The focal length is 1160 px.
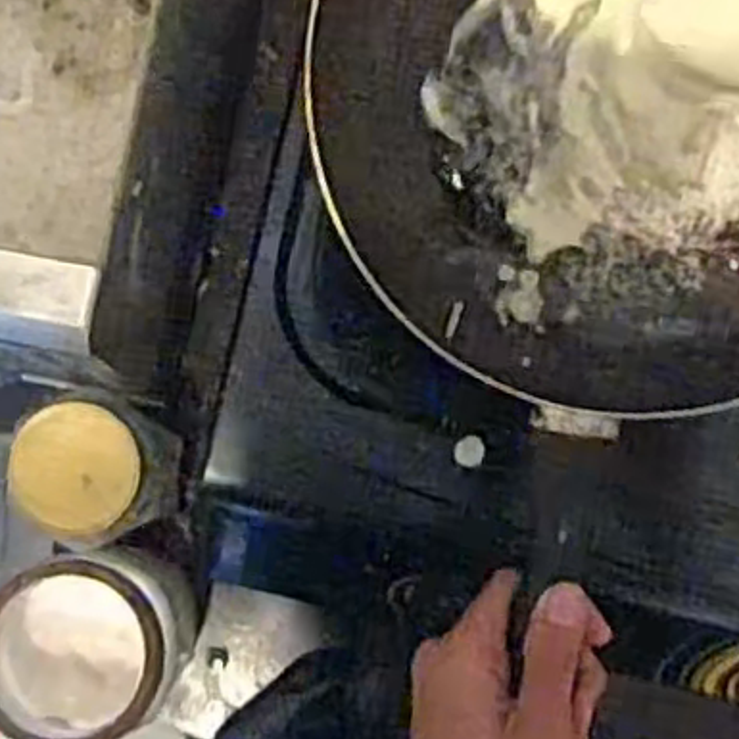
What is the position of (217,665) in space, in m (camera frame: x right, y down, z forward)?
(-0.091, 0.178, 0.682)

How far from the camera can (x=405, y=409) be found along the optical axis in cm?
59.2

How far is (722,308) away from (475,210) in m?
0.110

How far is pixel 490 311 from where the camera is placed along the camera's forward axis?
48.9 centimetres

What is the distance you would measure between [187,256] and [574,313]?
19.6cm

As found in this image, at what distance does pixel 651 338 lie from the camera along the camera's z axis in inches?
19.53

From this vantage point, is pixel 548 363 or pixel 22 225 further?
pixel 548 363

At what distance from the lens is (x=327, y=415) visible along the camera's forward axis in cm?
59.9

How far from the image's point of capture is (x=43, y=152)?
1.410 feet

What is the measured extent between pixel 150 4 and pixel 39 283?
0.368 feet

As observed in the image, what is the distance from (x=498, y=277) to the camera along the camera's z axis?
0.488 metres

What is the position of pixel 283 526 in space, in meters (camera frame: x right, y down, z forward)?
(-0.048, 0.086, 0.626)

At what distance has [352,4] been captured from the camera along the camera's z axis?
0.467 meters

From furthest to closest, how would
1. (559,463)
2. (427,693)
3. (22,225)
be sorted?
(559,463)
(427,693)
(22,225)

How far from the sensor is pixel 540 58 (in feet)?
1.559

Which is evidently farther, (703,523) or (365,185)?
(703,523)

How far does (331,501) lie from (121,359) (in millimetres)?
133

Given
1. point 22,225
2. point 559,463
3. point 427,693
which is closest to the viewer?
point 22,225

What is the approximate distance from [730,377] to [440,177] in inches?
5.79

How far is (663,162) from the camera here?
1.563 ft

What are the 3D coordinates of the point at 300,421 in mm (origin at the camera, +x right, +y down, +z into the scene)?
(-36, 27, 600)

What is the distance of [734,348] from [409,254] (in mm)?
140

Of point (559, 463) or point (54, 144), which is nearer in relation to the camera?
point (54, 144)
